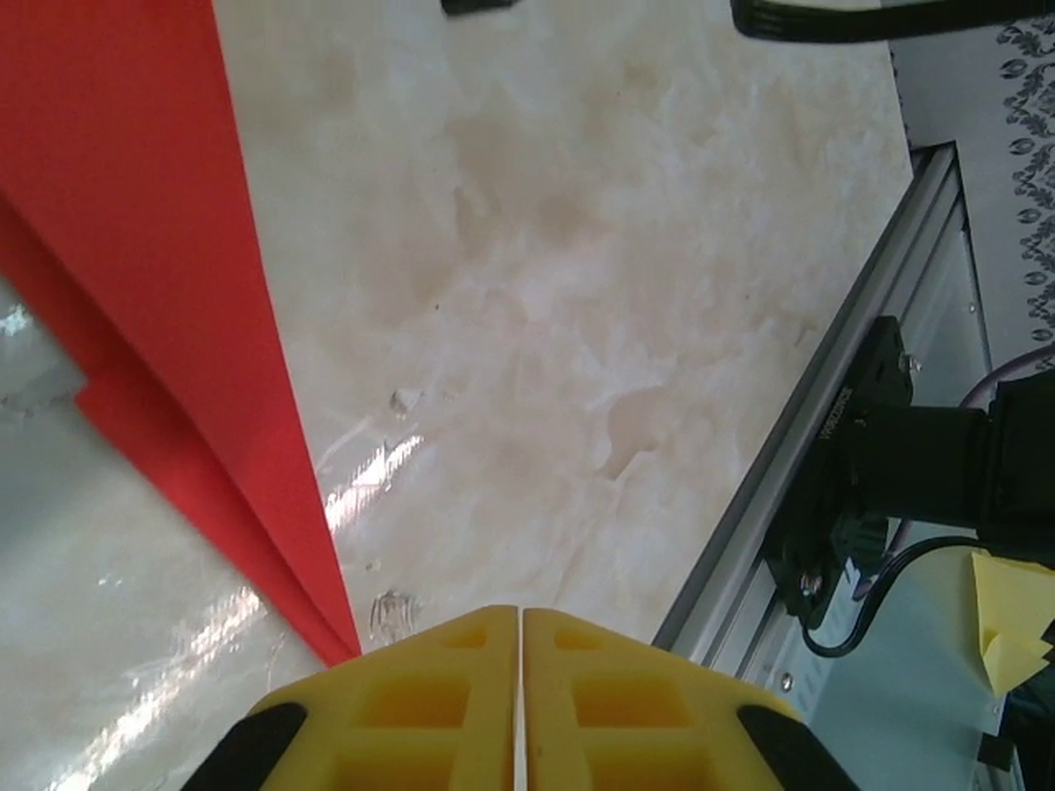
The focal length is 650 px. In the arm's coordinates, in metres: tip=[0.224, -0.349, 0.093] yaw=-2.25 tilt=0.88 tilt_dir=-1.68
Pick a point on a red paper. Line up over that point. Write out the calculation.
Red paper: at (122, 173)
Going straight down, the gripper lands at: (280, 544)
Error right in the picture ≈ -0.032 m
Error up in the picture ≈ 0.078 m
Picture right, in the arm's axes = (cos(yaw), sin(yaw)) = (cos(-2.25), sin(-2.25)) = (-0.628, -0.778)
Picture up, in the arm's axes = (-sin(yaw), cos(yaw)) = (0.778, -0.628)
Move = error right × picture right + error up × picture up = -0.032 × (-0.628, -0.778) + 0.078 × (0.778, -0.628) = (0.081, -0.024) m
Goal = tip + move = (0.224, -0.349) + (0.081, -0.024) = (0.305, -0.373) m
Distance to move = √(0.081² + (-0.024)²) = 0.084 m
Lined up to begin with (within 0.02 m)? 0.084 ≥ 0.02, so no
